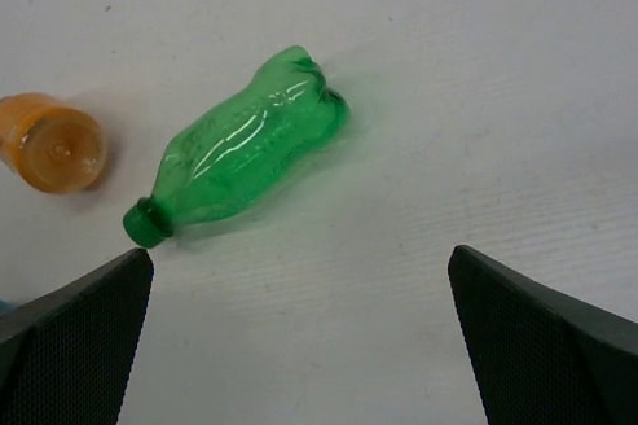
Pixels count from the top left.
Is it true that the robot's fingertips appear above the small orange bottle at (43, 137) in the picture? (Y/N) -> N
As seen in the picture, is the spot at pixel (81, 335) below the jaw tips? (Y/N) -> Y
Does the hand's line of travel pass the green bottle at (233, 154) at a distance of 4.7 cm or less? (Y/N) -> N
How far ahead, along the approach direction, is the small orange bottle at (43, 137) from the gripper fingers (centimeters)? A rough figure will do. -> around 16 cm
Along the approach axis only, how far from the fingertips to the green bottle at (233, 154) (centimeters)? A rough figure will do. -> around 13 cm
